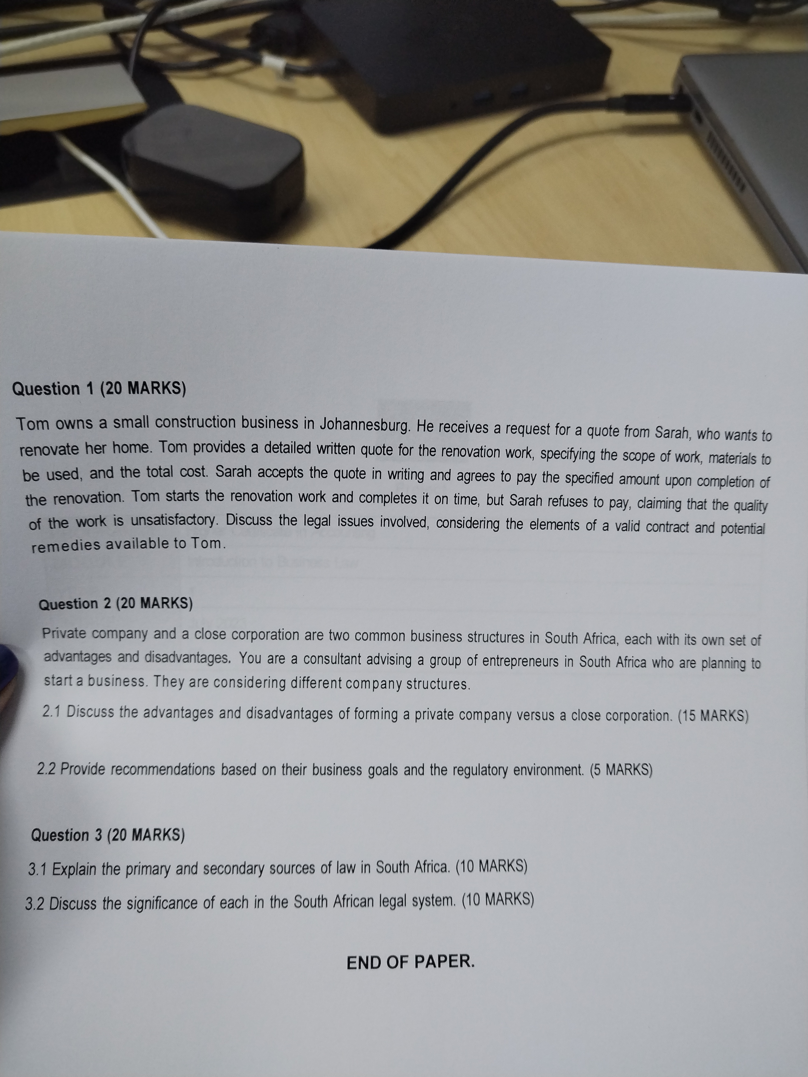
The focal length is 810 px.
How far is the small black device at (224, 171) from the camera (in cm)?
39.7
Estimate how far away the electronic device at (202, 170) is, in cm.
39.7
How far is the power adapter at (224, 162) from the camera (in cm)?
39.7
